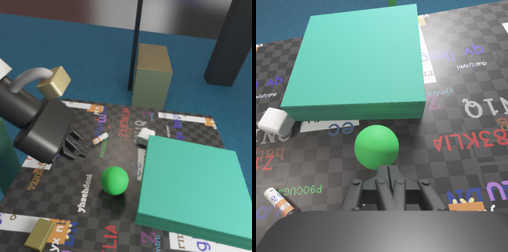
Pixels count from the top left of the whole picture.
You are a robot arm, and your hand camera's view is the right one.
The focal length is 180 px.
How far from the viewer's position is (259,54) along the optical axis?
0.405 m

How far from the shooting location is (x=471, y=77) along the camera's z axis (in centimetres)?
31.3

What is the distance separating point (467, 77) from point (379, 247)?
0.325 meters

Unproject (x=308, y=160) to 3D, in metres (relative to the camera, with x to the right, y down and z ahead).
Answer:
(-0.116, 0.055, 0.273)

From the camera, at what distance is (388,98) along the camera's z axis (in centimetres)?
25.2

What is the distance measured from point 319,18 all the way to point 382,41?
6.27 inches

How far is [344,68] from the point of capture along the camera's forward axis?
0.287 metres

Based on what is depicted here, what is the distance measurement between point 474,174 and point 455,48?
0.782 feet

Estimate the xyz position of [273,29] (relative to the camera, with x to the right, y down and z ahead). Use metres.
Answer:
(-1.218, -1.085, 1.925)

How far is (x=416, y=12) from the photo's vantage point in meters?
0.332

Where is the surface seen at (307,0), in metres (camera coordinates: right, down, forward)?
(-0.914, -1.524, 2.110)

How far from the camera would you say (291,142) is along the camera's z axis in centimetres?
29.1

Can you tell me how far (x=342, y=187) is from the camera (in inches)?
9.87

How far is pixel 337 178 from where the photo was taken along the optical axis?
0.842 ft

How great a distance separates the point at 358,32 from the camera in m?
0.323
